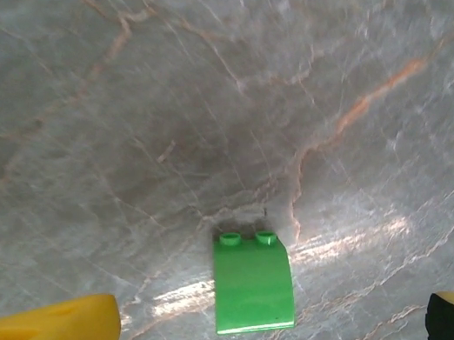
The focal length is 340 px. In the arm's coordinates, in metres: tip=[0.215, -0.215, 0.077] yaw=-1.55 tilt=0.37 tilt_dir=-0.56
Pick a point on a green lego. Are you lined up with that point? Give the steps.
Green lego: at (255, 301)
Going straight down, the gripper lands at: (243, 250)
Gap right in the image ≈ 0.003 m
Gap up in the image ≈ -0.018 m
Image right, in the arm's axes = (cos(yaw), sin(yaw)) = (cos(-1.55), sin(-1.55)) = (0.021, -1.000)
Image up, in the arm's axes = (-sin(yaw), cos(yaw)) = (1.000, 0.021)
Move = gap right · image right + gap up · image up = 0.003 · (0.021, -1.000) + (-0.018) · (1.000, 0.021) = (-0.018, -0.003) m
Goal = tip + move = (0.215, -0.215) + (-0.018, -0.003) = (0.197, -0.218) m
Length of the move = √((-0.018)² + (-0.003)²) = 0.018 m
Lined up (within 0.02 m)? 0.018 < 0.02, so yes
